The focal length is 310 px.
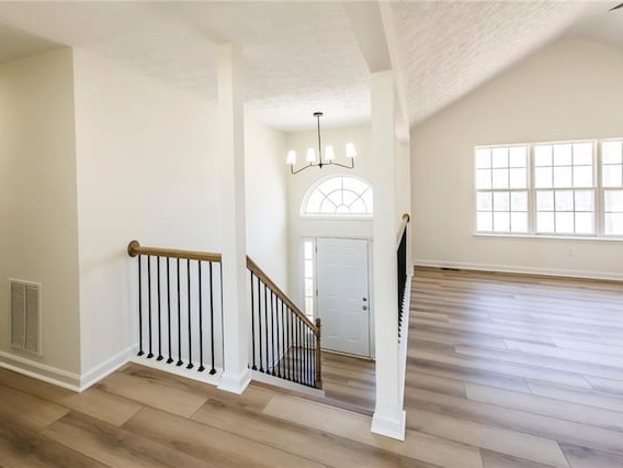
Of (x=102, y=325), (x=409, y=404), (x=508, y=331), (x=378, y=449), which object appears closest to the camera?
(x=378, y=449)

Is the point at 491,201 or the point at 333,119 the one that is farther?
the point at 491,201

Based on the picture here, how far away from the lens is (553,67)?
4.98 metres

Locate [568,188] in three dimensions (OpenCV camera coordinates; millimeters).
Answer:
(4183, -741, 5088)

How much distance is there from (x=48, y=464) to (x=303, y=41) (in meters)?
2.97

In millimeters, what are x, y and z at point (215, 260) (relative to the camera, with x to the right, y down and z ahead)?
(-711, 199, 2312)

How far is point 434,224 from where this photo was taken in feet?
19.0

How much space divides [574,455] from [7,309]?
397cm

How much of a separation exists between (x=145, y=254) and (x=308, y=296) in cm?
367

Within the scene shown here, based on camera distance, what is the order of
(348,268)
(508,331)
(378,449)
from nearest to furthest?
1. (378,449)
2. (508,331)
3. (348,268)

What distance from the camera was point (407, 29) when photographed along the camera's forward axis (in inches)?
92.4

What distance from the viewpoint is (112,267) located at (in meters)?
2.45

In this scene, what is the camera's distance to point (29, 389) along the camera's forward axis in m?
2.22

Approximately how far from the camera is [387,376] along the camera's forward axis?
1.78 meters

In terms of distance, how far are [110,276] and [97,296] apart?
0.17 metres

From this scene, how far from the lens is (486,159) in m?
5.52

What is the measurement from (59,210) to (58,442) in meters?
1.49

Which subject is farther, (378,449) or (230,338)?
(230,338)

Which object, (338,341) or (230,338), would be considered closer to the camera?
(230,338)

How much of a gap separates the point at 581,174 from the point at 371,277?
3.74 metres

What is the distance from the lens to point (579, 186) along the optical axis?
5.04 metres

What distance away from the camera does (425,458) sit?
1563mm

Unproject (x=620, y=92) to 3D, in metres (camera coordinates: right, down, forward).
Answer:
(4.62, -2.11, 4.69)
